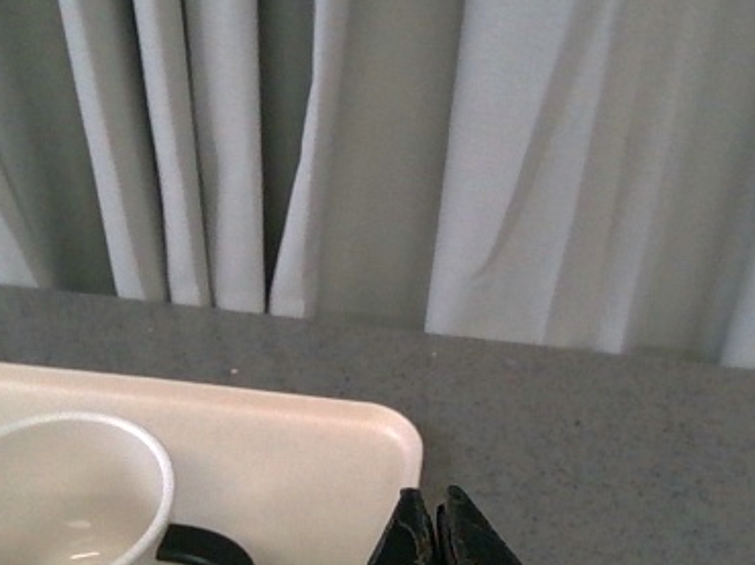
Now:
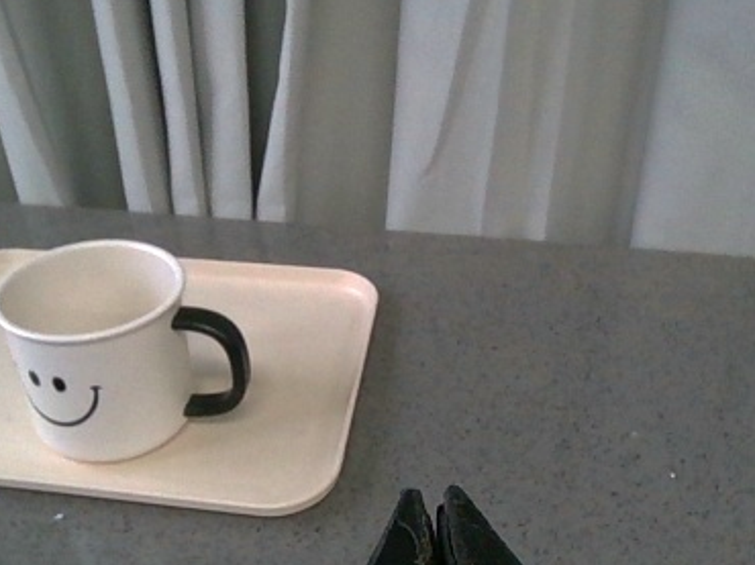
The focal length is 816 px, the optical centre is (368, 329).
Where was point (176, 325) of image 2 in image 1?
[163, 556]
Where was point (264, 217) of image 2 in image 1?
[279, 311]
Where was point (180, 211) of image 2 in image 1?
[179, 298]
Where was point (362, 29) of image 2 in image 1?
[406, 98]
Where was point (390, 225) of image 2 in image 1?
[432, 327]
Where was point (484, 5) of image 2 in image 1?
[570, 84]
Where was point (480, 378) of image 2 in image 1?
out of view
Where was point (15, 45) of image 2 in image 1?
out of view
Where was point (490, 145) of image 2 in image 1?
[563, 247]
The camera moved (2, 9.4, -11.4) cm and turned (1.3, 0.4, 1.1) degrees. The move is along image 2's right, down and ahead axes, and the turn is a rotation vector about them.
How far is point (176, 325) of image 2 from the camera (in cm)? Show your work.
Same point in image 1: (163, 556)
Lens distortion: small
With the camera's turn undone = (163, 556) rotated by (-1.3, -0.4, -1.1) degrees = (160, 580)
Parallax in y = 580 - 325 = 255 px
Pixels from centre = 580 - 329 = 251 px
Depth = (focal length · move down - pixels from centre · move ahead) / parallax = (816 · 9.4 - 251 · (-11.4)) / 255 = (7670.4 - (-2861.4)) / 255 = 10531.8 / 255 = 41.3 cm
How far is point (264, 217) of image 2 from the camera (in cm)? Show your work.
Same point in image 1: (279, 311)
Lens distortion: small
With the camera's turn undone = (279, 311) rotated by (-1.3, -0.4, -1.1) degrees = (273, 331)
Parallax in y = 331 - 217 = 114 px
Pixels from centre = 331 - 329 = 2 px
Depth = (focal length · move down - pixels from centre · move ahead) / parallax = (816 · 9.4 - 2 · (-11.4)) / 114 = (7670.4 - (-22.8)) / 114 = 7693.2 / 114 = 67.5 cm
